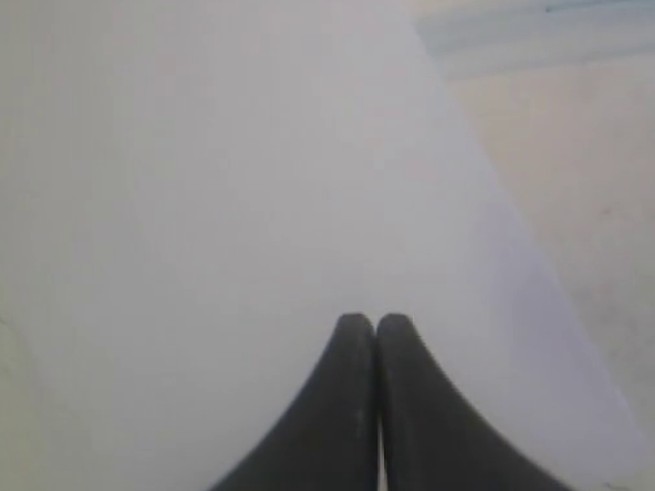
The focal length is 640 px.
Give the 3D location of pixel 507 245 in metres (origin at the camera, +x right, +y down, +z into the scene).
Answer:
(0.040, 0.000, 0.143)

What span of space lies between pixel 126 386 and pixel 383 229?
115 mm

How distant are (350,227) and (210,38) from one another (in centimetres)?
8.3

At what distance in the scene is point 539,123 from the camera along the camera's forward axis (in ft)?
0.452

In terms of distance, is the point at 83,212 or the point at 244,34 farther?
the point at 83,212

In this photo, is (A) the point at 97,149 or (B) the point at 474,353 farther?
(A) the point at 97,149

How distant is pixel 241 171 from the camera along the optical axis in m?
0.195

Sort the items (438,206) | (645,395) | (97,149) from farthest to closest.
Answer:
(97,149) > (438,206) > (645,395)

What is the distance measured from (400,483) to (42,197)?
232 millimetres

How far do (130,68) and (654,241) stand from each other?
7.17 inches

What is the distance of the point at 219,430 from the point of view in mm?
198

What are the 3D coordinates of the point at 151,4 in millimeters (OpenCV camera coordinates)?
(-61, -84, 224)

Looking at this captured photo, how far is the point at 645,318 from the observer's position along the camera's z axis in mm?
124

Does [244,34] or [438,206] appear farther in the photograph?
[244,34]

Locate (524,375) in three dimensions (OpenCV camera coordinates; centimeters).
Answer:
(4.3, 2.8, 14.0)

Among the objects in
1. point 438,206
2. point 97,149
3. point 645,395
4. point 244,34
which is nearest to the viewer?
point 645,395

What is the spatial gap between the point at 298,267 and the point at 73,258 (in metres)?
0.110

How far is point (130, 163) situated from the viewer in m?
0.228

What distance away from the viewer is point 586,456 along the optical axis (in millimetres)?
132

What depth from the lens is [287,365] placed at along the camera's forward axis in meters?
0.183

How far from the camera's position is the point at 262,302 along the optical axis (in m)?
0.189

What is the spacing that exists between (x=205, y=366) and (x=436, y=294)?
8.4cm

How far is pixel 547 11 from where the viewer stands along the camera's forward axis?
0.451 feet
